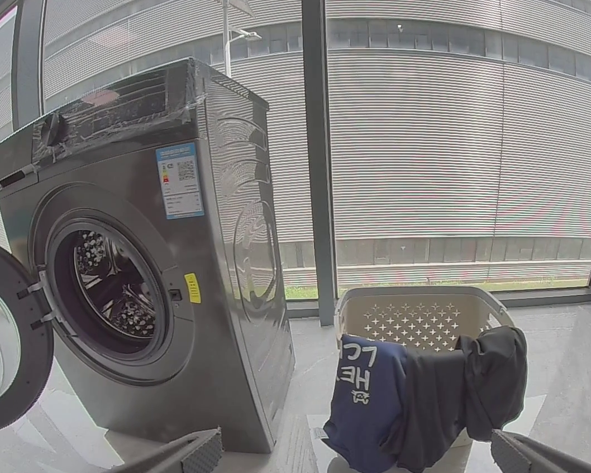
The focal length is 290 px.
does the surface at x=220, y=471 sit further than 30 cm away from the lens Yes.
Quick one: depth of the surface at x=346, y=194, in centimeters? 121.5
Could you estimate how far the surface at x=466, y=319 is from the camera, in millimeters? 660
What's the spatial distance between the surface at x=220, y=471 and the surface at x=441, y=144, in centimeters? 135.5
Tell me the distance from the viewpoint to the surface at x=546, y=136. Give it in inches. 39.0
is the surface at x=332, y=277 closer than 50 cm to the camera No.
